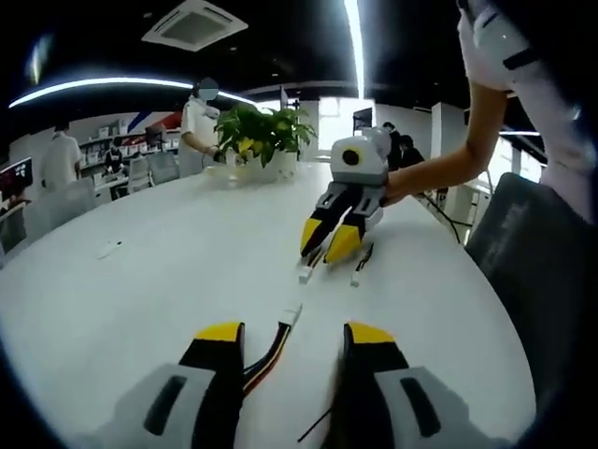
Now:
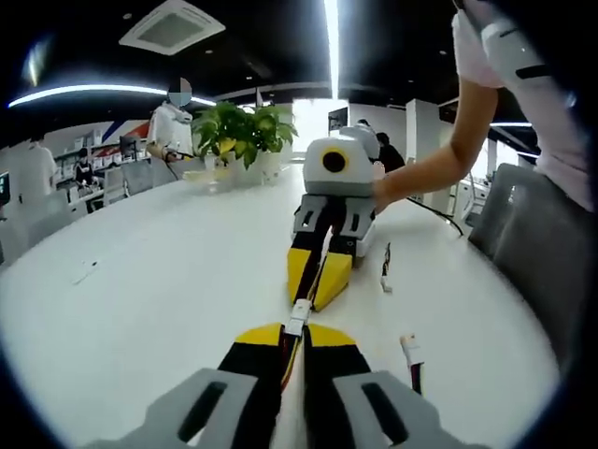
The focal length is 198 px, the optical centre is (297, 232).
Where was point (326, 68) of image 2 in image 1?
[351, 68]
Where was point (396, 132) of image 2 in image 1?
[421, 135]
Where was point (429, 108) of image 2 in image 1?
[454, 113]
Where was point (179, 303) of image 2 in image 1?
[187, 274]
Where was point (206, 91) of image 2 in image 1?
[231, 86]
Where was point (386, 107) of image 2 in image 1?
[412, 109]
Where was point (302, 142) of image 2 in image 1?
[327, 141]
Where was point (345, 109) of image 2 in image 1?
[369, 110]
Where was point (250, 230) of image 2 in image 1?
[256, 222]
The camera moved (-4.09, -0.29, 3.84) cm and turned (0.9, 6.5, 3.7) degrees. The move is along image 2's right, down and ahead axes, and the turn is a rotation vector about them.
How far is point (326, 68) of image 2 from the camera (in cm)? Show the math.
Match in image 1: (351, 68)
Lens distortion: too large to triangulate
Depth by eye: about 323.1 cm
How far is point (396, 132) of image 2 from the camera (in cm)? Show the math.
Match in image 1: (421, 135)
Lens distortion: too large to triangulate
Depth by eye: about 453.6 cm
